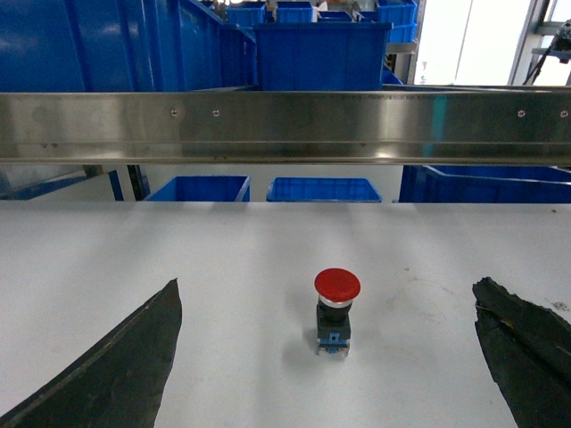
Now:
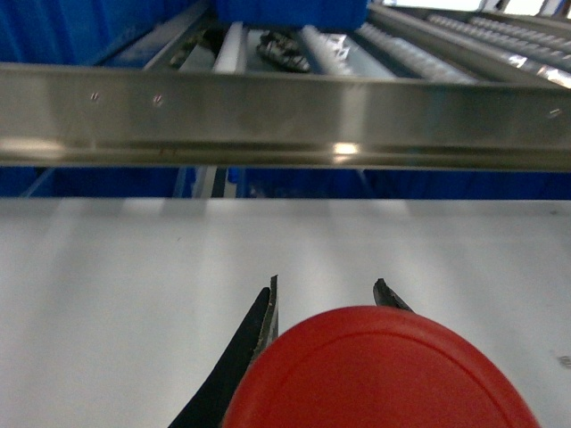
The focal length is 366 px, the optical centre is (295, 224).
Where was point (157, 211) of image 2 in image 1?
[208, 208]
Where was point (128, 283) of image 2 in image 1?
[183, 249]
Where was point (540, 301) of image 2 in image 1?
[536, 268]
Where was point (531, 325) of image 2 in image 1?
[527, 282]
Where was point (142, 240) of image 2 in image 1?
[195, 225]
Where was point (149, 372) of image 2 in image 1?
[196, 298]
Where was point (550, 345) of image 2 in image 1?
[544, 295]
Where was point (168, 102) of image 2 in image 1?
[224, 114]
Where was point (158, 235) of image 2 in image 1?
[208, 222]
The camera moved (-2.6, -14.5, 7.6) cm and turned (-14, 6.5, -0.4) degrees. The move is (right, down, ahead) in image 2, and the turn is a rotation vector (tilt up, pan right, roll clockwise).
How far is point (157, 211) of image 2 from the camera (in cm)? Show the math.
In image 1: (208, 208)
Lens distortion: small
Corrected for the turn = (208, 208) rotated by (14, -6.5, 0.4) degrees = (158, 112)
Parallax in y = 112 - 211 = -99 px
Pixels from centre = 112 - 224 = -112 px
Depth = (focal length × move down - pixels from centre × move ahead) / parallax = (366 × (-14.5) - (-112) × 7.6) / (-99) = (-5307 - (-851.2)) / (-99) = -4455.8 / (-99) = 45.0 cm
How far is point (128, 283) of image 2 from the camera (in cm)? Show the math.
In image 1: (183, 249)
Lens distortion: small
Corrected for the turn = (183, 249) rotated by (14, -6.5, 0.4) degrees = (134, 157)
Parallax in y = 157 - 283 = -126 px
Pixels from centre = 157 - 224 = -67 px
Depth = (focal length × move down - pixels from centre × move ahead) / parallax = (366 × (-14.5) - (-67) × 7.6) / (-126) = (-5307 - (-509.2)) / (-126) = -4797.8 / (-126) = 38.1 cm
